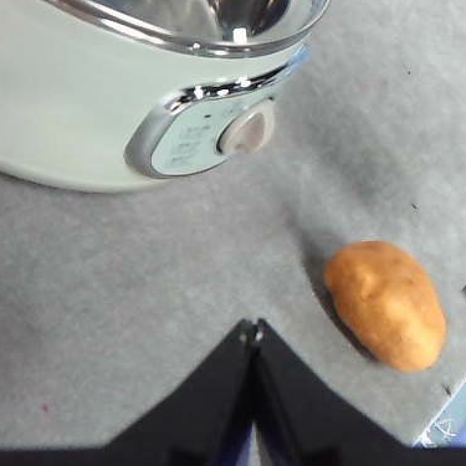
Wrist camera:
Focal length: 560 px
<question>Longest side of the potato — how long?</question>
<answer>About 4 inches</answer>
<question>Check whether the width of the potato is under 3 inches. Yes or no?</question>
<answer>Yes</answer>
